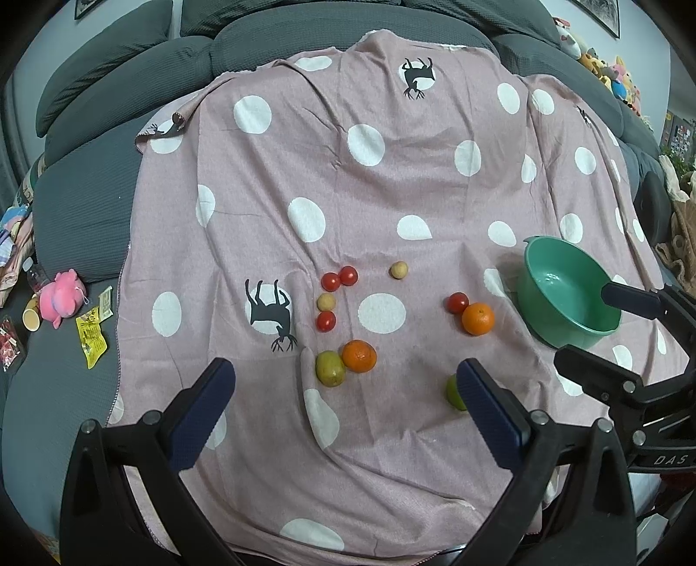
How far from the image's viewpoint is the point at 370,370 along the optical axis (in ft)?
1.037

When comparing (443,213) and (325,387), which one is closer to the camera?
(325,387)

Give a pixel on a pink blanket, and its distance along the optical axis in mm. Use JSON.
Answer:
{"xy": [392, 183], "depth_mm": 424}

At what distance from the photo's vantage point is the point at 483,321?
0.316 m

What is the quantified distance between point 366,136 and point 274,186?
0.542 ft

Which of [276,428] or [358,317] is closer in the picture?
[276,428]

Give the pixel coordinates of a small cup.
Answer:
[31,319]

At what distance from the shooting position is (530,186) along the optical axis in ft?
1.598

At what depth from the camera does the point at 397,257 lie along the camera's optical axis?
42.4cm

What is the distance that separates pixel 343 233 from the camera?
1.388 ft

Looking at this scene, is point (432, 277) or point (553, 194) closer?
point (432, 277)

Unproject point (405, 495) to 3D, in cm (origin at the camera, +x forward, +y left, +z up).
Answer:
(18.4, -5.3, -19.3)

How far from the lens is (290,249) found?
0.382 meters

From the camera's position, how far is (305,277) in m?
0.380

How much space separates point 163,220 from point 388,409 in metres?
0.435

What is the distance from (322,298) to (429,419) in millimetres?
215

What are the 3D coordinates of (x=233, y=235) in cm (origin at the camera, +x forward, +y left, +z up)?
(35.6, 16.5, 7.1)

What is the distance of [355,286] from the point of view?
415 millimetres

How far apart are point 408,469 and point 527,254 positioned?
0.328 m
